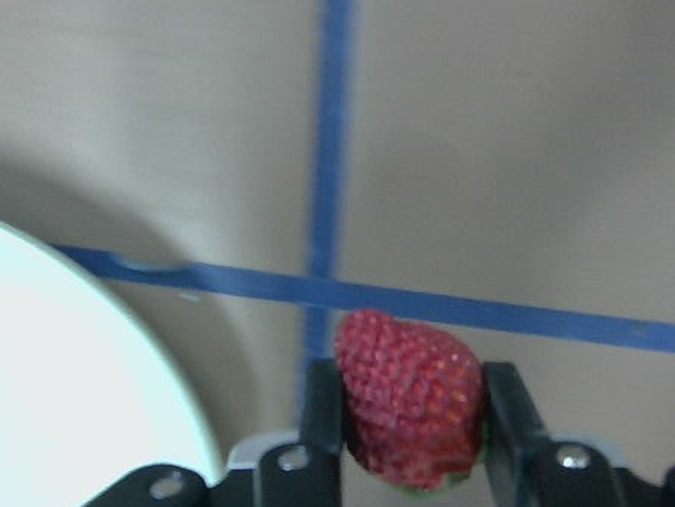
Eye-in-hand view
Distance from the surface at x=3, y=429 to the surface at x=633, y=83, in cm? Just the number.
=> 22.9
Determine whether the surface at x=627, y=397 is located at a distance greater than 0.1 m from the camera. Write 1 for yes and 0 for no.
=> 1
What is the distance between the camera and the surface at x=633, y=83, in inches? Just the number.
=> 7.5
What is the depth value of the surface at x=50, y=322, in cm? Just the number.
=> 22.4
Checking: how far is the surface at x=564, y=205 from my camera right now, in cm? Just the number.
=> 20.5
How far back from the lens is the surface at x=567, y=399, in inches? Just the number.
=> 9.0
